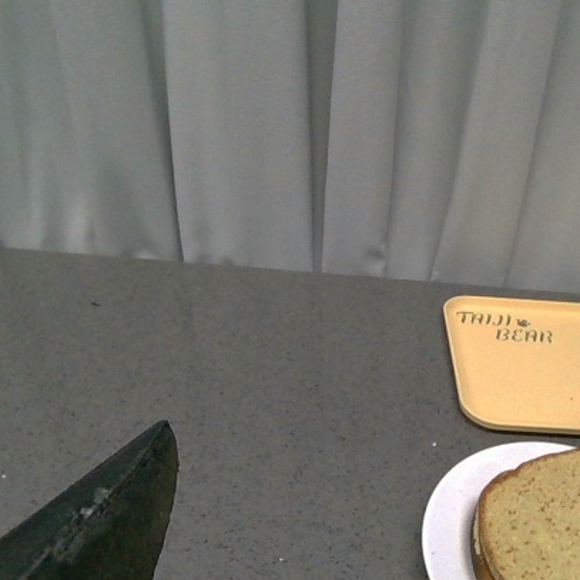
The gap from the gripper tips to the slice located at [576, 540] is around 29.6cm.
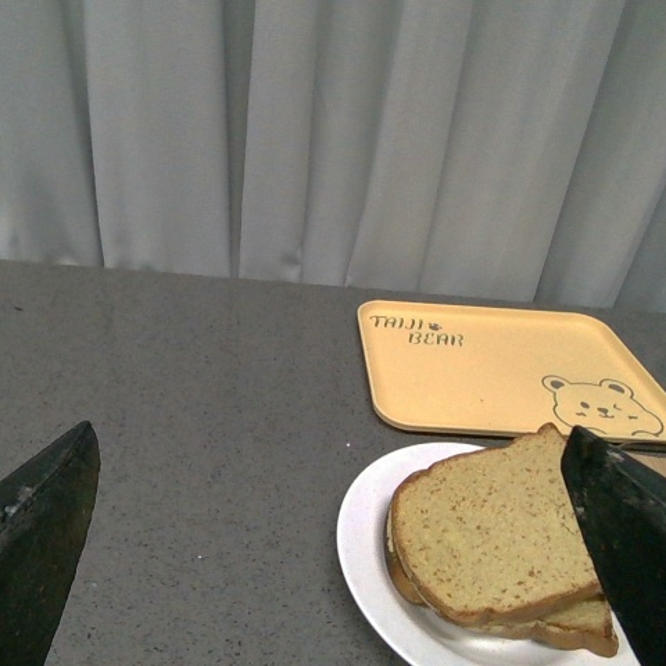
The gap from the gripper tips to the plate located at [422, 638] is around 28.9cm.
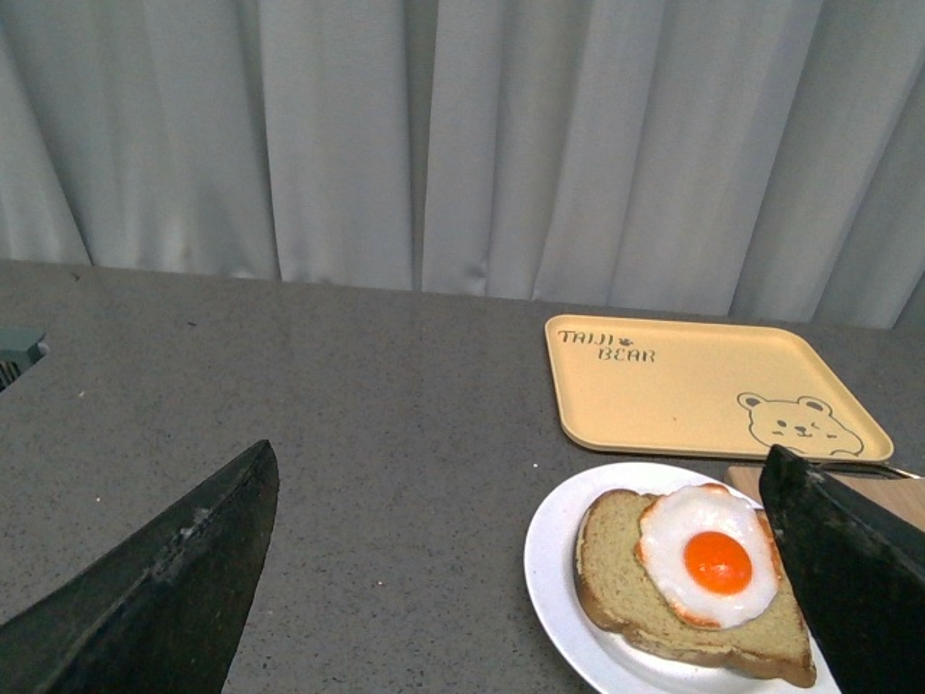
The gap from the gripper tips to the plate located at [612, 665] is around 29.2cm.
